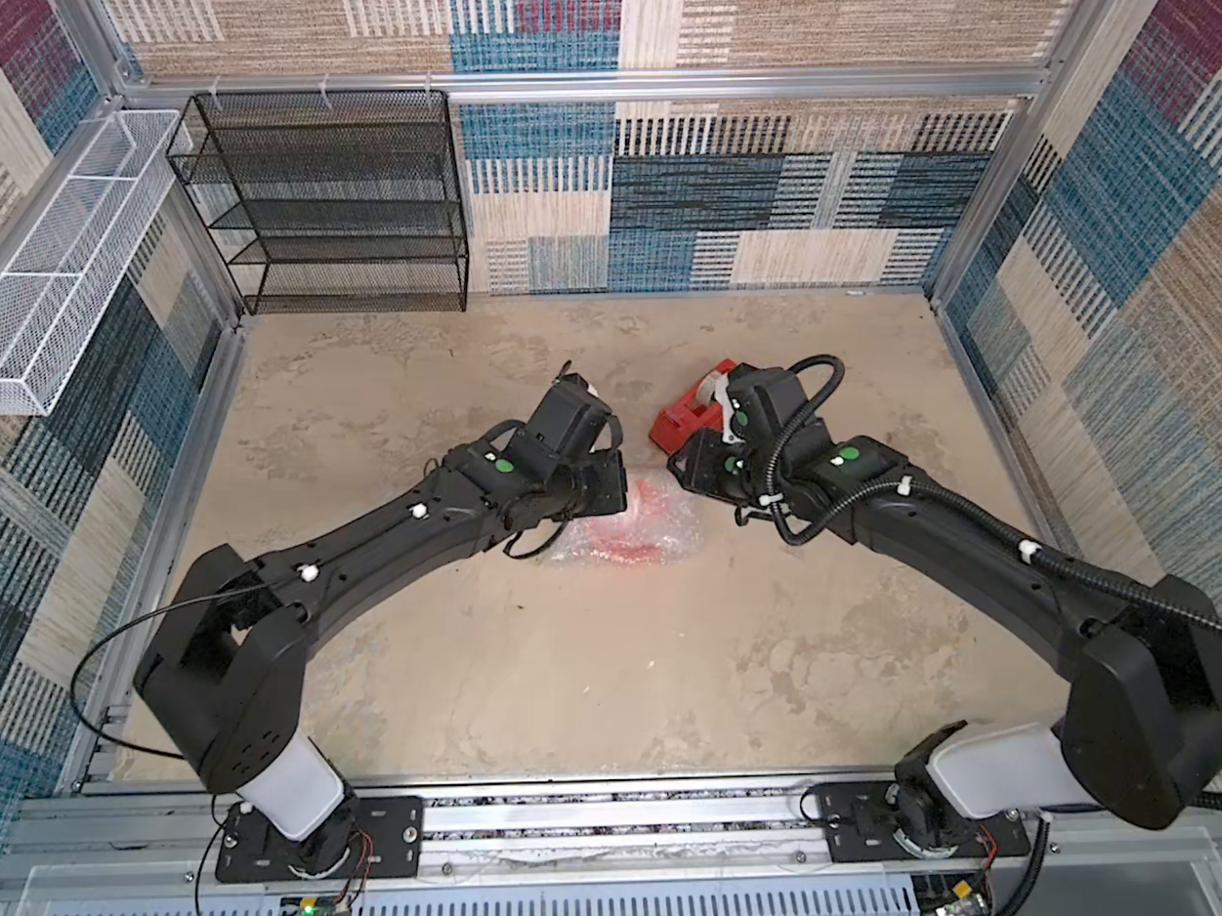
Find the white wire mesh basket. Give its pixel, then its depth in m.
(23, 344), 0.721 m
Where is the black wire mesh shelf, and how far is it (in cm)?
(324, 202), 111.8 cm
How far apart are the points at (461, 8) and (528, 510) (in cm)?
62.8
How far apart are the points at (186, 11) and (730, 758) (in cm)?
105.8
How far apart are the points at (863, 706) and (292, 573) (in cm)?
66.8
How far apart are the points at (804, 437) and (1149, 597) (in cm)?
26.1
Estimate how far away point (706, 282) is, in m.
1.264
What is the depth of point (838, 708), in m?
0.830
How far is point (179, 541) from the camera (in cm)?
99.6
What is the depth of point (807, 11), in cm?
90.8
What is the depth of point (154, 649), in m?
0.469
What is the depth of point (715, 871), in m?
0.735
